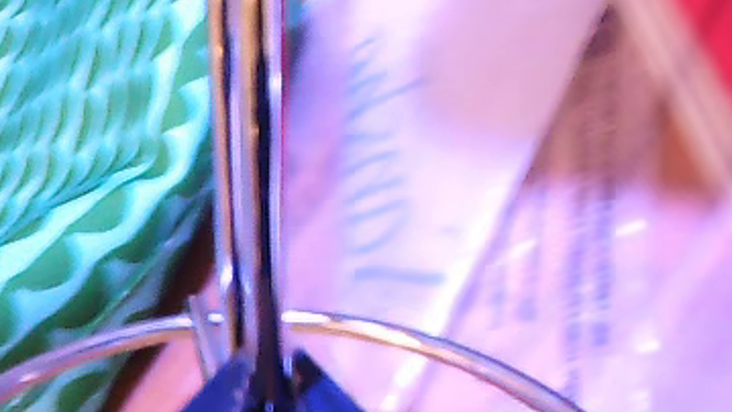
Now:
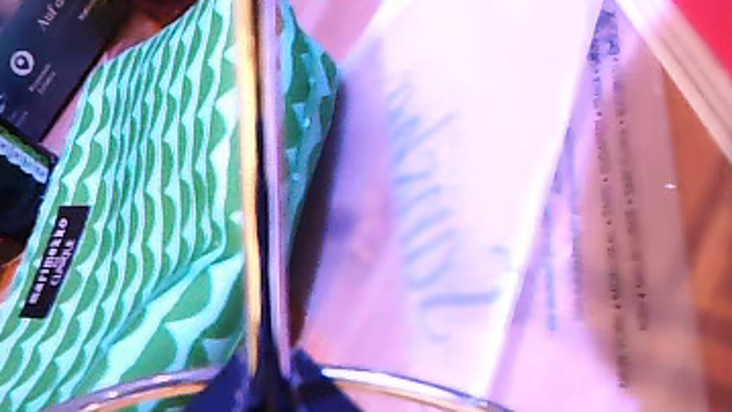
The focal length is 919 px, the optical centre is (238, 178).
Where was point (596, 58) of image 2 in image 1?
[592, 52]
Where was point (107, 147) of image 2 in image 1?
[26, 33]
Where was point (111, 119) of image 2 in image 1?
[36, 3]
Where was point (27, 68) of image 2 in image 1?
out of view
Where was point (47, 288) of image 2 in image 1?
out of view
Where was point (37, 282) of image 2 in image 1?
out of view
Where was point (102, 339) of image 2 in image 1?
out of view
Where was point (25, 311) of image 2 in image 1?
out of view
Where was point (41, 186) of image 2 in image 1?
out of view
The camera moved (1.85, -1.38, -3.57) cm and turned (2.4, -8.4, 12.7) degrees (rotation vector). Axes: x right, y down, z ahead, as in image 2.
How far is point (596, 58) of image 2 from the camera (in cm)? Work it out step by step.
In image 1: (592, 52)
Lens distortion: small
With the camera's turn undone = (592, 52) rotated by (-2.4, 8.4, -12.7) degrees = (717, -11)
Shift in x = 717 - 596 = 121 px
Pixels from centre = 717 - 238 = 479 px
Depth = (focal length * move right - pixels from centre * move ahead) / shift = (919 * 1.85 - 479 * (-3.57)) / 121 = (1700.15 - (-1710.03)) / 121 = 3410.18 / 121 = 28.2 cm
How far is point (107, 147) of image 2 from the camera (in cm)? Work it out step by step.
In image 1: (26, 33)
Lens distortion: small
With the camera's turn undone = (26, 33) rotated by (-2.4, 8.4, -12.7) degrees = (142, 109)
Shift in y = 109 - 147 = -38 px
Pixels from centre = 109 - 178 = -69 px
Depth = (focal length * move down - pixels from centre * move ahead) / shift = (919 * (-1.38) - (-69) * (-3.57)) / (-38) = (-1268.22 - 246.33) / (-38) = -1514.55 / (-38) = 39.9 cm
